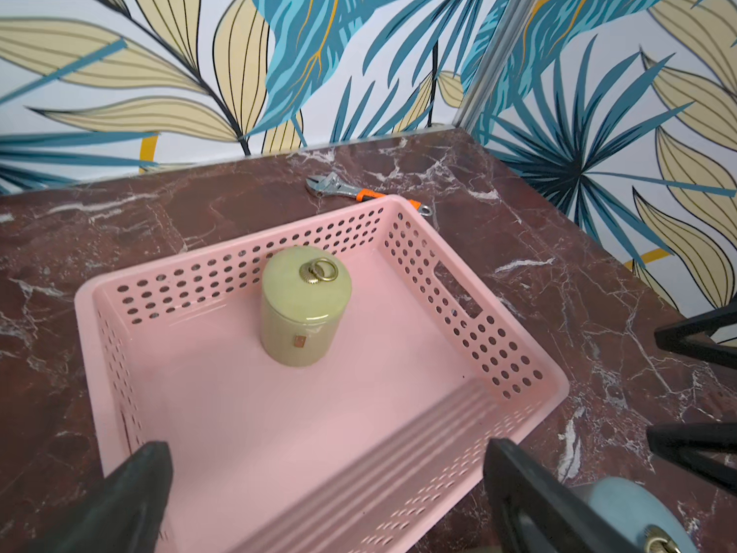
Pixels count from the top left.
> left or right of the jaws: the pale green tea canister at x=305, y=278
left
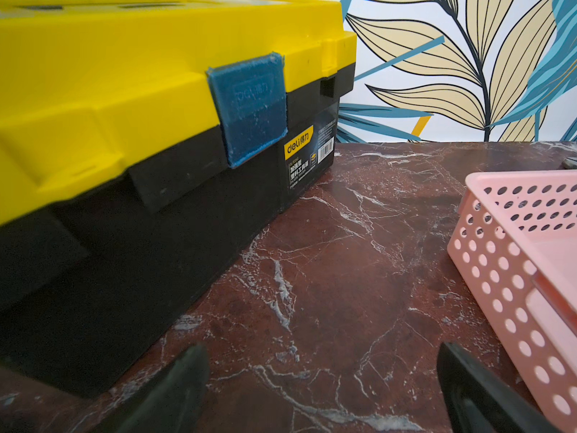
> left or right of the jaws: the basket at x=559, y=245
right
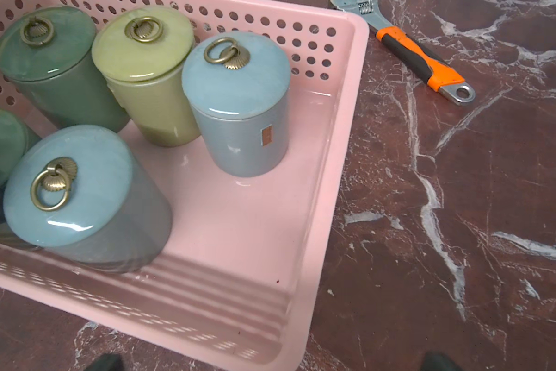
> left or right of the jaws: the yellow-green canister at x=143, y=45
left
